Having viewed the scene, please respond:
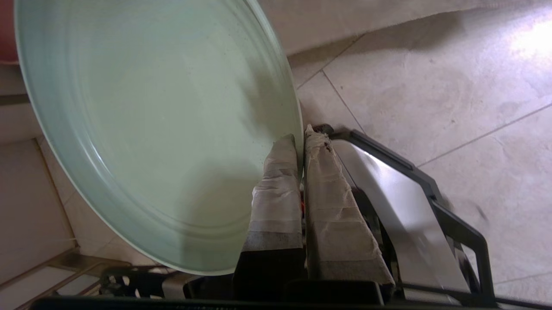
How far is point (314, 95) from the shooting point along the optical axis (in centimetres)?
72.8

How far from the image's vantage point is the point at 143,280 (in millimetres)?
505

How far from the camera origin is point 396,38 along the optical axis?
0.608 meters

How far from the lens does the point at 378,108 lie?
667 mm

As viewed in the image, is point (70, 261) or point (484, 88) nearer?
point (484, 88)

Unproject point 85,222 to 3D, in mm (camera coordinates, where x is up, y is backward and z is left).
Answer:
(-381, -1546, 1094)

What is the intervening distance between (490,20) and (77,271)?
1948 millimetres

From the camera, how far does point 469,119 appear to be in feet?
1.935

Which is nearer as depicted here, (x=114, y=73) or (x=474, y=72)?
(x=114, y=73)

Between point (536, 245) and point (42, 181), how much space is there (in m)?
2.099

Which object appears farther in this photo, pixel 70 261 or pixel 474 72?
pixel 70 261

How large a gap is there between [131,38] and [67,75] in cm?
5.0

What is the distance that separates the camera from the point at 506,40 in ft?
1.734

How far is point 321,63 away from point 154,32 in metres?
0.590

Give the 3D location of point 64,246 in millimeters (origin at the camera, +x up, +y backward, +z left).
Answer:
(-521, -1568, 1230)

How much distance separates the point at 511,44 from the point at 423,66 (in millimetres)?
151

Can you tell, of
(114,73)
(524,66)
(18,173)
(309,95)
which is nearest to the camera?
(114,73)

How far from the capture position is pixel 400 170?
45.3 cm

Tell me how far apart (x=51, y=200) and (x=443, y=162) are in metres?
1.913

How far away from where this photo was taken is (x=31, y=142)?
4.941 feet

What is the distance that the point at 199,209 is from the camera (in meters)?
0.193

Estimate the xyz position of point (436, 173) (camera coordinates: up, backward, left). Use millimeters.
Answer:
(-41, -647, -371)

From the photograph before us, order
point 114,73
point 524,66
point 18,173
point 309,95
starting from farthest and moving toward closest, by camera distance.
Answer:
point 18,173
point 309,95
point 524,66
point 114,73
